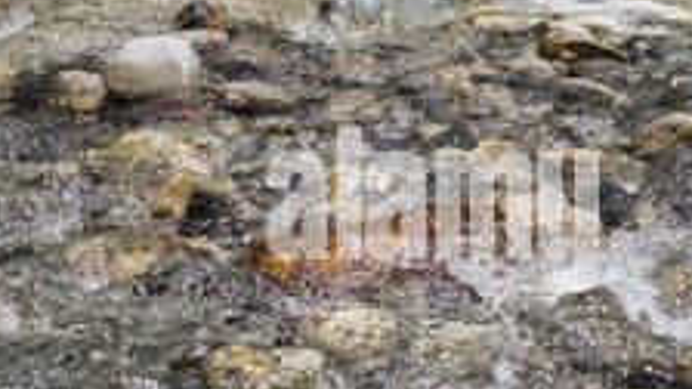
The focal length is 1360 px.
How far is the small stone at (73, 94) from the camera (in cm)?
522.3
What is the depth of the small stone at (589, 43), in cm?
575.4
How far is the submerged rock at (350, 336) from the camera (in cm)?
377.1
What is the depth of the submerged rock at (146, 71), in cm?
531.2
